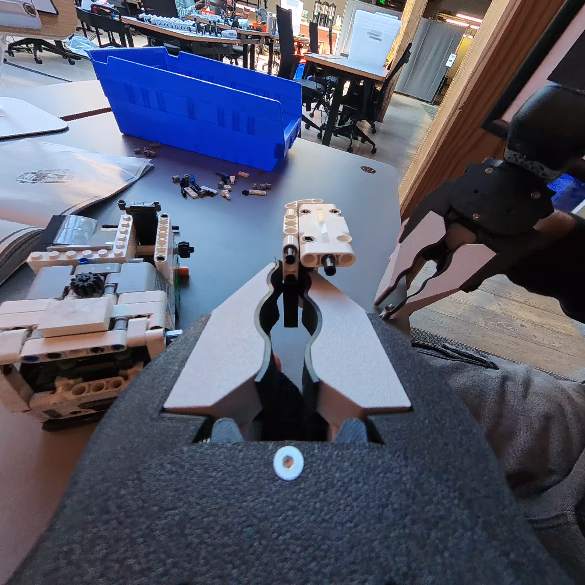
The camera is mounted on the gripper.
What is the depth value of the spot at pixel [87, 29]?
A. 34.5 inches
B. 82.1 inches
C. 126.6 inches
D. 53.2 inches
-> C
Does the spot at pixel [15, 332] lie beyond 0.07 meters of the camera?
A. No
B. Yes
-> B
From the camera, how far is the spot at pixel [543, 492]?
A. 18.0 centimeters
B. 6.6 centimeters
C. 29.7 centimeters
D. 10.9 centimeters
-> C
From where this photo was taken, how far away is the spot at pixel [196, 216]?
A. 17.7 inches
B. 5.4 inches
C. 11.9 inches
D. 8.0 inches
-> C
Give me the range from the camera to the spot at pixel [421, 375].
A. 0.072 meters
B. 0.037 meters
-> A
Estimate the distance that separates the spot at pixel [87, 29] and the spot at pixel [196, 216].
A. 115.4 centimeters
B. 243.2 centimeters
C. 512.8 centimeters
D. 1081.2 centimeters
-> C
